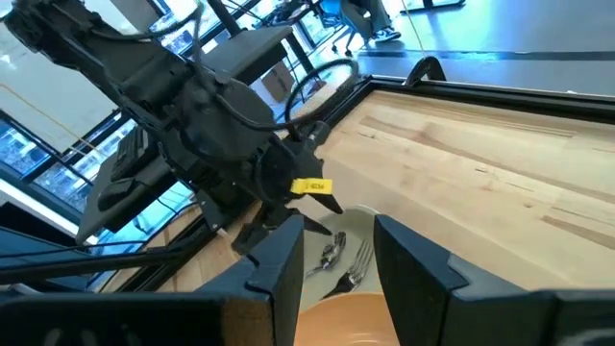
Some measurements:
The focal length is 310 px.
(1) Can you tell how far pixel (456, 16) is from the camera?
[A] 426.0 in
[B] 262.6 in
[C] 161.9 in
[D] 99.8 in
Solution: [D]
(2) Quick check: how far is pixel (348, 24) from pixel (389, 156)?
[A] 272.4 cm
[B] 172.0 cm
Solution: [A]
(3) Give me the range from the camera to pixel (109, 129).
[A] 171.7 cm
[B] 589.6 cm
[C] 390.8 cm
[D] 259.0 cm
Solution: [D]
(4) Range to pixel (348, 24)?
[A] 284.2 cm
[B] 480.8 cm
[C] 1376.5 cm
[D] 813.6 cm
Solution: [A]
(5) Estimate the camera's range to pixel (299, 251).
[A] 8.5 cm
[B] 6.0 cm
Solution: [A]
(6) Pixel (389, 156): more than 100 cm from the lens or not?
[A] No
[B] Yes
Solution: [A]
